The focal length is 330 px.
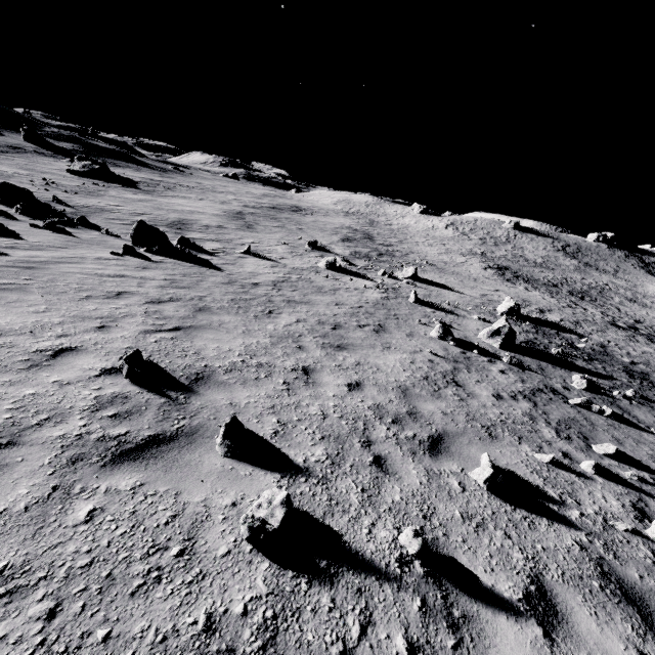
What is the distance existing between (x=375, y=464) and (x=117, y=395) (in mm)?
3581

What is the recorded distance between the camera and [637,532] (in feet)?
14.3

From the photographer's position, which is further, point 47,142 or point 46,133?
point 46,133

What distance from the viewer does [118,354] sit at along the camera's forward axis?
5523 mm

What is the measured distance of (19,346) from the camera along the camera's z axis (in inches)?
200

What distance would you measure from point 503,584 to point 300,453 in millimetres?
2408

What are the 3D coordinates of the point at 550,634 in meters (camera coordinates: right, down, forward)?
(1.85, 2.54, 2.71)

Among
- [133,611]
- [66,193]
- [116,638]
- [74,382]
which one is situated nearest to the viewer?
[116,638]

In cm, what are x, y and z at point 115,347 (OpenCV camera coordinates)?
(-373, 35, 575)

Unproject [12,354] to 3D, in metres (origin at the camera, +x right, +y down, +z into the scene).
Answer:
(-4.62, 0.40, 4.80)

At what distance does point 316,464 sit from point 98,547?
2.24m

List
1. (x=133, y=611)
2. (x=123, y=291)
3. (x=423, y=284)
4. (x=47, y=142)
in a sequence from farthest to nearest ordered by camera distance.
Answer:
(x=47, y=142), (x=423, y=284), (x=123, y=291), (x=133, y=611)

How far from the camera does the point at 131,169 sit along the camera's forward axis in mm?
70000

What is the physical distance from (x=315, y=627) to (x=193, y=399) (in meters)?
3.26

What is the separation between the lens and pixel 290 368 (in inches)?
263

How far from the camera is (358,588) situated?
2.68 m

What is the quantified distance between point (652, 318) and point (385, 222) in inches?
1856

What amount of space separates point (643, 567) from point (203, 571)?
4.81 meters

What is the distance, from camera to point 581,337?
19406mm

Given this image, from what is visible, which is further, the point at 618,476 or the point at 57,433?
the point at 618,476

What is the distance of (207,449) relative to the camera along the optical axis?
12.5 feet

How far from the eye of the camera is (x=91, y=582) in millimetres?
2254
